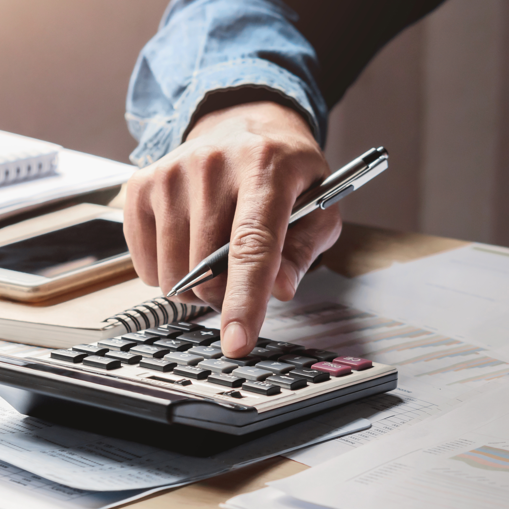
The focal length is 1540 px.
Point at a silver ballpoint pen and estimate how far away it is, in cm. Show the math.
Position in the image: (302, 210)
Edges: (166, 294), (388, 153)
Span in pixels = sqrt((388 - 166)^2 + (294 - 153)^2) = 263 px
Physical span: about 12.1 cm
Depth = focal length * physical span / span in pixels = 1540 * 12.1 / 263 = 70.9 cm
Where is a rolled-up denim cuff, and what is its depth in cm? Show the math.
Position in the image: (225, 81)
Edges: (129, 129), (304, 83)
Span in pixels = sqrt((304 - 129)^2 + (129 - 83)^2) = 181 px
Physical span: about 9.9 cm
Depth = focal length * physical span / span in pixels = 1540 * 9.9 / 181 = 84.2 cm
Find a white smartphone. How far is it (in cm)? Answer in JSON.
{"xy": [43, 261], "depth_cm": 74.7}
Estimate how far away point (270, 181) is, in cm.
69.7
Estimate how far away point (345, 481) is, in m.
0.546
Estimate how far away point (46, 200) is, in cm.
83.9
